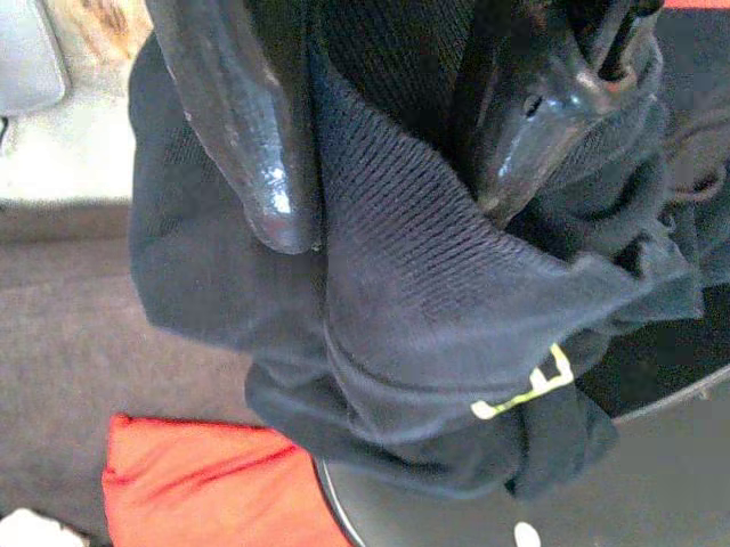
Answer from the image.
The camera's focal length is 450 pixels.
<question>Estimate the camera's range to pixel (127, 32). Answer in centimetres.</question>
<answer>Looks like 71 centimetres.</answer>
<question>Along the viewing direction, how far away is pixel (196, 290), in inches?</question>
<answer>Its depth is about 5 inches.</answer>
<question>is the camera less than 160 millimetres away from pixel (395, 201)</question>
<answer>yes</answer>
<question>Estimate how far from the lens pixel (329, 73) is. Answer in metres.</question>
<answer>About 0.06 metres from the camera.</answer>
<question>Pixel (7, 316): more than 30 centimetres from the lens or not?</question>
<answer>yes</answer>
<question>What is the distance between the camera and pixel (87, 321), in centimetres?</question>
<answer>About 51 centimetres from the camera.</answer>
